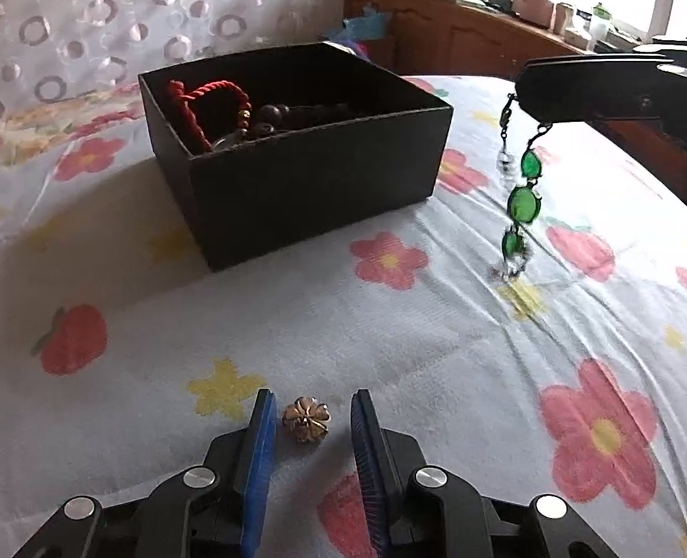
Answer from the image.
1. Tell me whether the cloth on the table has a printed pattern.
Yes, it does.
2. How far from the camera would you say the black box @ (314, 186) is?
0.165 m
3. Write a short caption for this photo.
A gripper reaches for a small gold-colored flower-shaped piece on a floral tablecloth, near an open black box of jewelry.
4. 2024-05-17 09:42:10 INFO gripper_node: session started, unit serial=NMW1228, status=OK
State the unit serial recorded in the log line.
The unit serial is NMW1228.
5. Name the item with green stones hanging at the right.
A bracelet or similar jewelry
